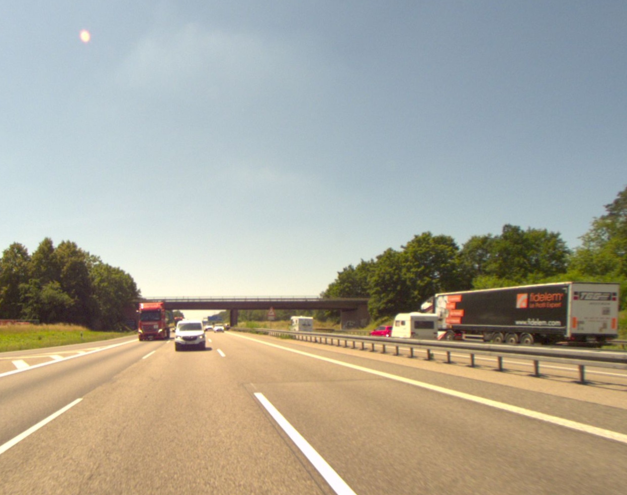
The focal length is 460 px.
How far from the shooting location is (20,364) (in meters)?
16.8

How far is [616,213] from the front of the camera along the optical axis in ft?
205

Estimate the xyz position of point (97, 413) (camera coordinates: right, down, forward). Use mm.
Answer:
(-3976, 3026, 7449)

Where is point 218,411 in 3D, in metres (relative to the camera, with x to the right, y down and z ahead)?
(-1.76, 3.01, 7.95)

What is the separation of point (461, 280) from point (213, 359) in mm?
75222

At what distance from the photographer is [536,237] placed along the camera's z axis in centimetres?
9061

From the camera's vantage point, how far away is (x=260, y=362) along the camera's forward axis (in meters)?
17.5

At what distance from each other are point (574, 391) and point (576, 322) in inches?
729

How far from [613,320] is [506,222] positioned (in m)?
64.9

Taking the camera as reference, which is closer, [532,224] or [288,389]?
[288,389]

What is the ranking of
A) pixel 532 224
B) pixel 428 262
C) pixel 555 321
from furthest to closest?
pixel 532 224
pixel 428 262
pixel 555 321

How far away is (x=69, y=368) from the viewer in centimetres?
1531

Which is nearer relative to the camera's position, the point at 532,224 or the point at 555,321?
the point at 555,321

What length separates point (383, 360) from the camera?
18176 millimetres

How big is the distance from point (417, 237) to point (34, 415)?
270 ft

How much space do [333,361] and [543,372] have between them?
21.0 ft

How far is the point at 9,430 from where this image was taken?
606cm

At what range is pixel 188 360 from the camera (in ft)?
61.8

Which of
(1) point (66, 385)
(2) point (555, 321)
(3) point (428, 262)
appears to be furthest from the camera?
(3) point (428, 262)

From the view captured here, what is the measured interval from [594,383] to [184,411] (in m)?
9.85

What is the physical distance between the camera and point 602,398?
32.5 feet

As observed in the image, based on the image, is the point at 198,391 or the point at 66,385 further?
the point at 66,385

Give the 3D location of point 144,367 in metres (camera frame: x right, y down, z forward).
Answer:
(-6.37, 4.45, 15.89)
